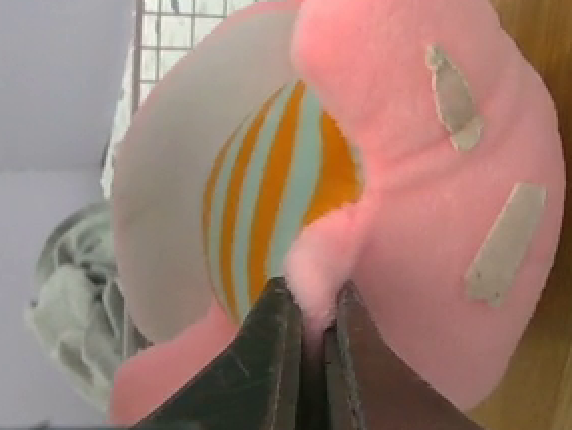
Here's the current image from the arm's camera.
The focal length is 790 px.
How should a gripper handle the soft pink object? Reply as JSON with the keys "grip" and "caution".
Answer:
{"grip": "close gently on a soft fold of the fabric", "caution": "avoid pulling hard enough to tear it"}
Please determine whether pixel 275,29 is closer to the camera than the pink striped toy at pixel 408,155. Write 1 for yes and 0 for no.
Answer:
0
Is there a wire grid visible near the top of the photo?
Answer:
Yes, there is.
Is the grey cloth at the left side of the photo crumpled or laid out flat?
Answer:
The grey cloth is crumpled.
